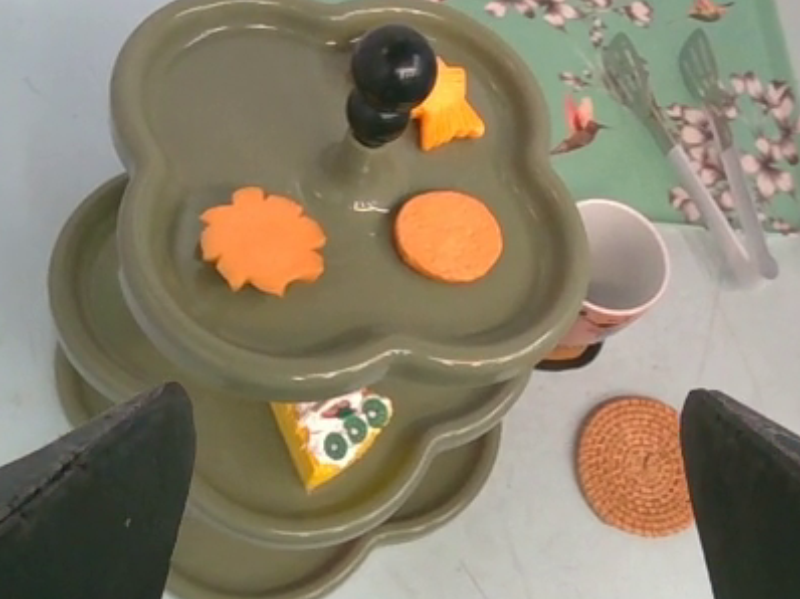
Flicking between left and right images of a stereo camera here, which would appear to jump more: the round orange pastry at pixel (445, 222) or the pinkish cup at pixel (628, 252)? Return JSON.
Answer: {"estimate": "the round orange pastry"}
Is the sign of range_to(the round orange pastry at pixel (445, 222)) minus range_to(the pinkish cup) positive or negative? Return JSON.
Answer: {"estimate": "negative"}
If the column index for the pinkish cup were accidentally copied from the round orange pastry at pixel (445, 222), would it be too large or too small, with columns numbered left to right? Return JSON.
Answer: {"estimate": "too small"}
Pulling a string tight with the pinkish cup as the anchor and the yellow-orange pastry at pixel (332, 429) as the far end, which way does it stretch in the image, right or left? Return JSON.
Answer: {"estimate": "left"}
